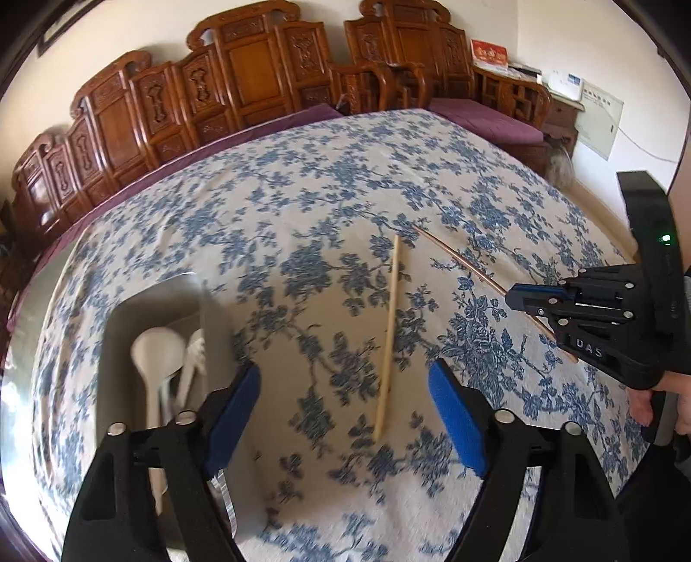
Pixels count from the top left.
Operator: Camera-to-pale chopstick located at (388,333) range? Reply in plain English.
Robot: I'd say 20.6 cm.
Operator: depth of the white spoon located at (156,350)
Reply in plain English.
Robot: Looks like 17.6 cm.
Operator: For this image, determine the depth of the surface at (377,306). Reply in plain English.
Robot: I'd say 22.2 cm.
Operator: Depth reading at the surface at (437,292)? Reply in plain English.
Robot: Depth: 22.4 cm.
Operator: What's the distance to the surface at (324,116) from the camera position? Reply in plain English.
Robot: 88.1 cm.
